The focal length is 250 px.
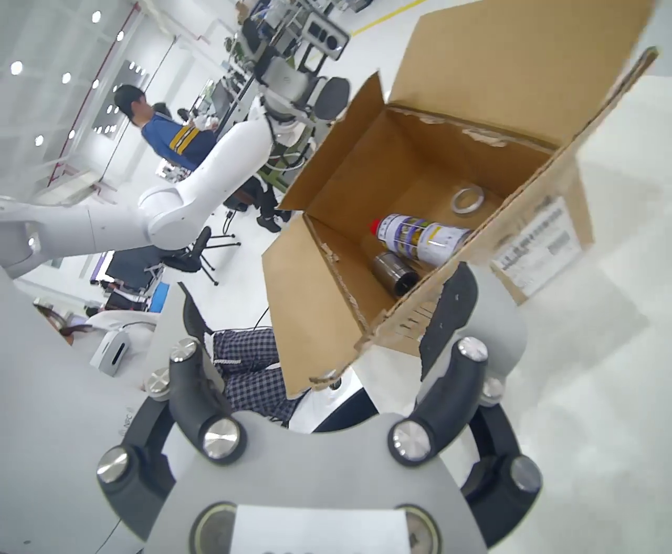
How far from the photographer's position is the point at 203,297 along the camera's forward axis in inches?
123.06

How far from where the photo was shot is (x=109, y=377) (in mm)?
327

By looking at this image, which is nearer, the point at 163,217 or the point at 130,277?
the point at 163,217

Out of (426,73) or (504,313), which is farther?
(426,73)

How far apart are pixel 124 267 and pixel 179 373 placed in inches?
200.54

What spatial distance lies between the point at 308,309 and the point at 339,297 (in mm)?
53

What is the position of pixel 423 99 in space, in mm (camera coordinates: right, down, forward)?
(129, -217, 313)

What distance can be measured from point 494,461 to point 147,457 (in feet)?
0.315

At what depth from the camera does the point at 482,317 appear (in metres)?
0.076

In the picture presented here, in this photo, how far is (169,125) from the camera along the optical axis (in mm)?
1565

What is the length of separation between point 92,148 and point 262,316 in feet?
19.232

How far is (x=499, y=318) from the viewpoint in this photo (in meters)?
0.076

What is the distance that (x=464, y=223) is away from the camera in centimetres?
38.5

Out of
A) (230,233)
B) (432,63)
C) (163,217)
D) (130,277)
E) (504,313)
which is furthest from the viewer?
(130,277)

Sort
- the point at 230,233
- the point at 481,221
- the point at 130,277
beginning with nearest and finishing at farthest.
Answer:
the point at 481,221 < the point at 230,233 < the point at 130,277

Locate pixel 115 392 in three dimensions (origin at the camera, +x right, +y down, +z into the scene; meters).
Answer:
(-0.271, 0.165, 0.309)

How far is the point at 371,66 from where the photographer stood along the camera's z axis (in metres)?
2.384

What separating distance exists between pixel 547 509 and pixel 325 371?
0.262 meters

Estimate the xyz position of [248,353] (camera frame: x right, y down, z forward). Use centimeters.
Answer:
(-28.4, 32.7, 92.1)

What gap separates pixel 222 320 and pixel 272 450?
2.700 metres

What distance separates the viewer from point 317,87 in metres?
0.331

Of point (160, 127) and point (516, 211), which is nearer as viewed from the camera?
point (516, 211)

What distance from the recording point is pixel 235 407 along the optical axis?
0.833 metres
